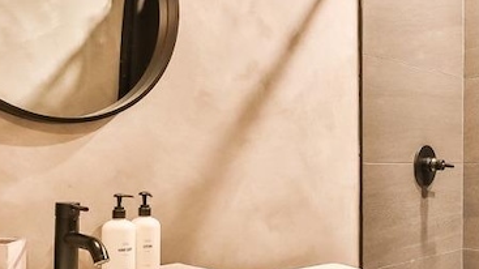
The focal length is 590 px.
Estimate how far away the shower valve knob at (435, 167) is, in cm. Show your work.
Edges: (421, 191), (453, 163)
Real span ≈ 17.1 cm
Apparent span = √((453 - 421)² + (191 - 163)²) = 43 px
Depth = focal length · real span / apparent span = 590 · 17.1 / 43 = 234.6 cm
